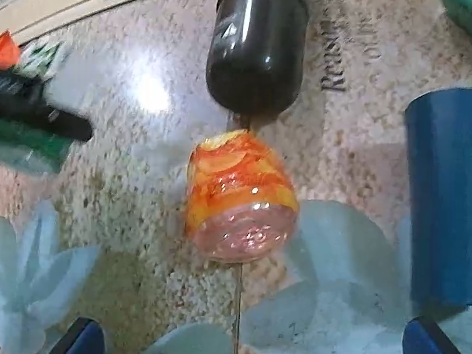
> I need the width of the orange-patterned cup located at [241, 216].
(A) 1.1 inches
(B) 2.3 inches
B
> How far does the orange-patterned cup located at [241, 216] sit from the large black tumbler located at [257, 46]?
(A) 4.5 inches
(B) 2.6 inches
A
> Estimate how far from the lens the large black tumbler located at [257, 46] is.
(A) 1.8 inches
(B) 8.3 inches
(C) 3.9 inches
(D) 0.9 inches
B
